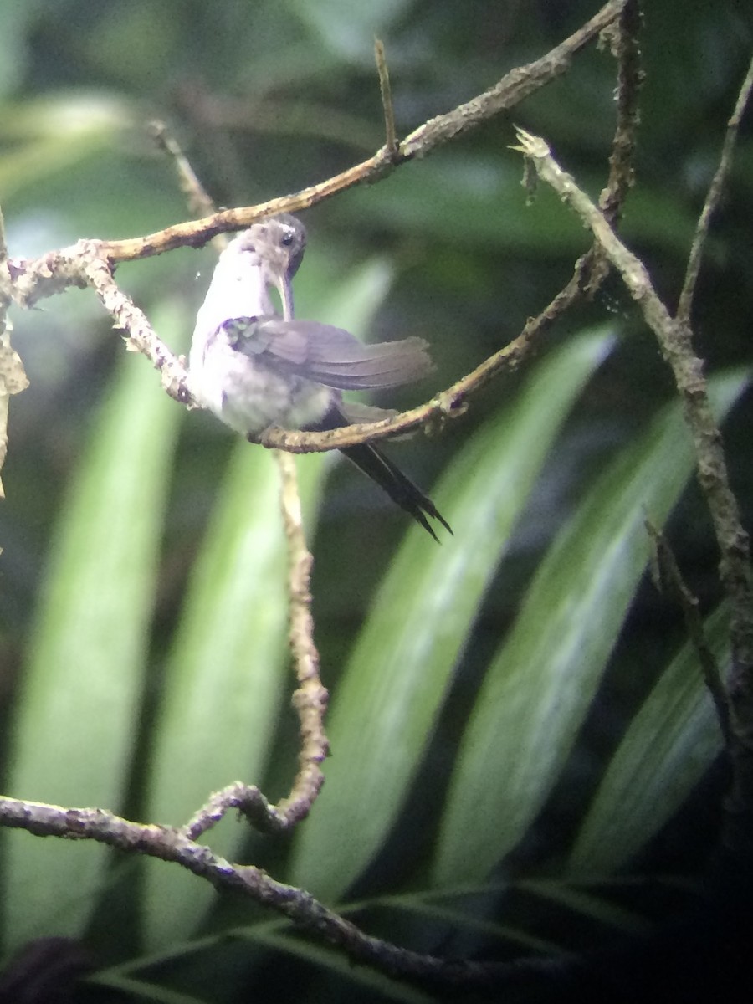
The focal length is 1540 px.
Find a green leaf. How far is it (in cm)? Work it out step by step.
Location: (427, 626)
Opposite edges: (306, 887), (591, 332)
Apparent size = √((591 - 306)² + (887 - 332)²) = 624 px
True size ≈ 18.0 cm
Distance = focal length · true size / apparent size = 1540 · 18.0 / 624 = 44.4 cm
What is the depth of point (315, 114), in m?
0.472
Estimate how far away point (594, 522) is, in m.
0.440
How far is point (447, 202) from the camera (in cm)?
46.7
